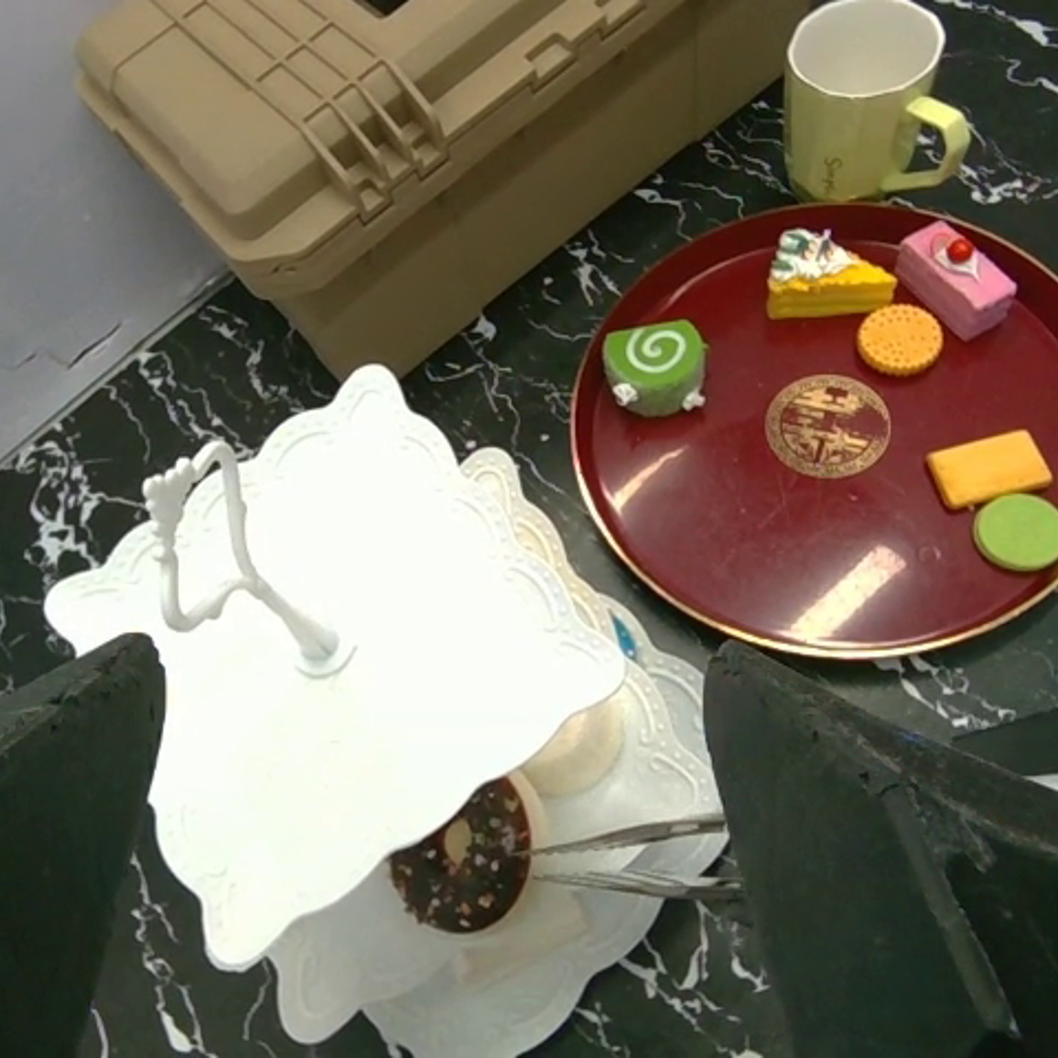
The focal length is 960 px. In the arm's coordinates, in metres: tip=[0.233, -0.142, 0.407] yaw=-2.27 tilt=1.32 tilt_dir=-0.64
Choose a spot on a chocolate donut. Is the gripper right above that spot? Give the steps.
Chocolate donut: pixel (459, 871)
Going straight down, the gripper lands at: (580, 852)
Gap right in the image ≈ -0.045 m
Gap up in the image ≈ -0.007 m
Image right, in the arm's axes = (cos(yaw), sin(yaw)) = (cos(-2.27), sin(-2.27)) = (-0.644, -0.765)
Image up, in the arm's axes = (-sin(yaw), cos(yaw)) = (0.765, -0.644)
Move = gap right × image right + gap up × image up = -0.045 × (-0.644, -0.765) + (-0.007) × (0.765, -0.644) = (0.024, 0.039) m
Goal = tip + move = (0.233, -0.142) + (0.024, 0.039) = (0.257, -0.103) m
Length of the move = √(0.024² + 0.039²) = 0.046 m
Lined up (within 0.02 m)? 0.046 ≥ 0.02, so no
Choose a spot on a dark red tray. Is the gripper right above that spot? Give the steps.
Dark red tray: pixel (823, 563)
Going straight down, the gripper lands at: (580, 852)
Gap right in the image ≈ 0.134 m
Gap up in the image ≈ 0.167 m
Image right, in the arm's axes = (cos(yaw), sin(yaw)) = (cos(-2.27), sin(-2.27)) = (-0.644, -0.765)
Image up, in the arm's axes = (-sin(yaw), cos(yaw)) = (0.765, -0.644)
Move = gap right × image right + gap up × image up = 0.134 × (-0.644, -0.765) + 0.167 × (0.765, -0.644) = (0.041, -0.210) m
Goal = tip + move = (0.233, -0.142) + (0.041, -0.210) = (0.274, -0.352) m
Length of the move = √(0.041² + (-0.210)²) = 0.214 m
Lined up (within 0.02 m)? 0.214 ≥ 0.02, so no
